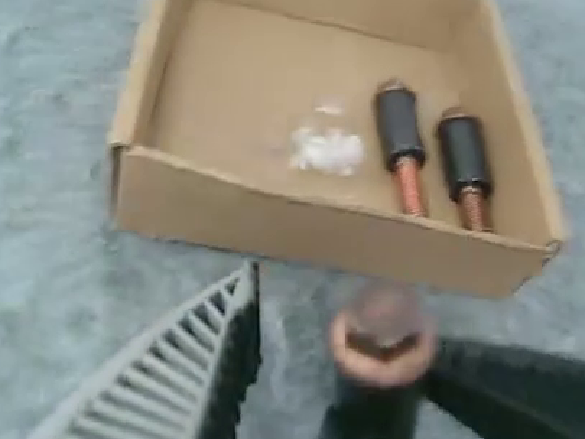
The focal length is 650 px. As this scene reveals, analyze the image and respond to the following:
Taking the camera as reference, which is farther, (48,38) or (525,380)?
(48,38)

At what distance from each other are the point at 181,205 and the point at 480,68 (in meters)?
0.174

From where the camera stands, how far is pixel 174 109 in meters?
0.281

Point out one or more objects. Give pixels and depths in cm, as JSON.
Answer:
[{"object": "copper-coloured bolt", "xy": [379, 342], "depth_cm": 11.4}]

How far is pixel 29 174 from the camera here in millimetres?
242

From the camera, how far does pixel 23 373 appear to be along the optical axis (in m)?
0.190

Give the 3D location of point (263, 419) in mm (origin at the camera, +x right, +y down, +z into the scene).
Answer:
(-8, 58, 194)

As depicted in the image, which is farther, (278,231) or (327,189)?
(327,189)

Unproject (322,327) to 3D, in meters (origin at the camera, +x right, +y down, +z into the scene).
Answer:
(0.010, 0.036, 0.218)

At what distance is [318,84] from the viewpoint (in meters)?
0.310

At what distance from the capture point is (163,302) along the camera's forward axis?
0.213 meters

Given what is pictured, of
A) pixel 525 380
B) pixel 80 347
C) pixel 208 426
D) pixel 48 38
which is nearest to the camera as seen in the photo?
pixel 208 426

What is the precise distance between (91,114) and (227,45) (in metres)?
0.079

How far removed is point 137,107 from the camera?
0.215 metres

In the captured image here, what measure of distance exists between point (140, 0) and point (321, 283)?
0.194m

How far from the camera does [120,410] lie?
0.298 ft

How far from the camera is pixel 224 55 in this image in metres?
0.312

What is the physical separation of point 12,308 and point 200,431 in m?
0.135
